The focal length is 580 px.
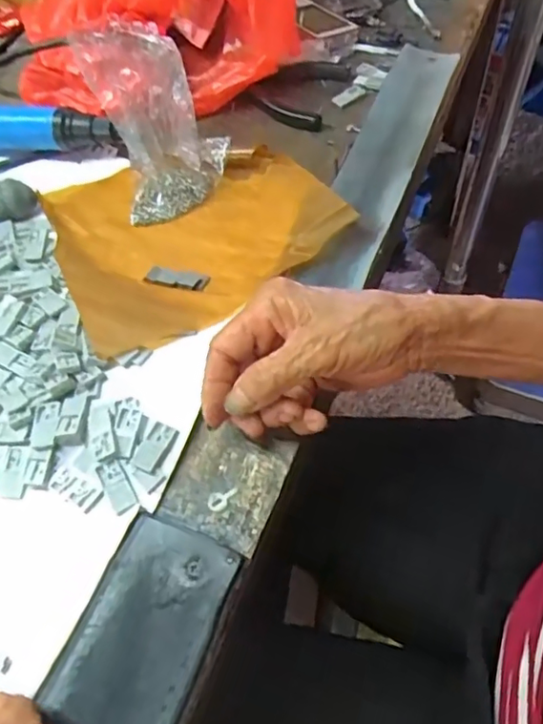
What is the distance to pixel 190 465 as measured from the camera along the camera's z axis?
12.69 inches

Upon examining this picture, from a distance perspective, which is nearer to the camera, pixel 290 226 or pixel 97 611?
pixel 97 611

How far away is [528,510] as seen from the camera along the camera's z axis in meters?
0.380

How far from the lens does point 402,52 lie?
541 mm

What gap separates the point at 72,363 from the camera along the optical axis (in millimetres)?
345

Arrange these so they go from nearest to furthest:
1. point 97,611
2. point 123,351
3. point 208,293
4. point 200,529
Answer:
point 97,611 < point 200,529 < point 123,351 < point 208,293

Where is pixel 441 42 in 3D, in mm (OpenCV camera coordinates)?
(168, -315, 547)

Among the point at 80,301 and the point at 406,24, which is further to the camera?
the point at 406,24

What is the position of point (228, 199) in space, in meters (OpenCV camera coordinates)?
(-0.034, -0.127, 0.441)

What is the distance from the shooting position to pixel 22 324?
0.373 metres

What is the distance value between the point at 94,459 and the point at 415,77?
440 millimetres

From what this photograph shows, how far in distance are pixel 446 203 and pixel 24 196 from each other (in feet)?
3.537

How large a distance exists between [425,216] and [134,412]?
1153 millimetres

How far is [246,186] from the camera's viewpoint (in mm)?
447

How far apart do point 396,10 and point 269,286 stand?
47.0cm

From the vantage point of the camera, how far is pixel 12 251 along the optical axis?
417mm

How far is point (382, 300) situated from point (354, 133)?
0.258 meters

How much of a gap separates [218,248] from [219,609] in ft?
0.785

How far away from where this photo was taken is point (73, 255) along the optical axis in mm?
407

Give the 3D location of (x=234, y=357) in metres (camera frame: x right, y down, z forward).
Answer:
(-0.020, -0.003, 0.305)

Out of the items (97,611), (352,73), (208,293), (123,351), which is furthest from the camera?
(352,73)

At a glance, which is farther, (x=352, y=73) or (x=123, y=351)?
(x=352, y=73)

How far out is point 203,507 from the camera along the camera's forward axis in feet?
1.018
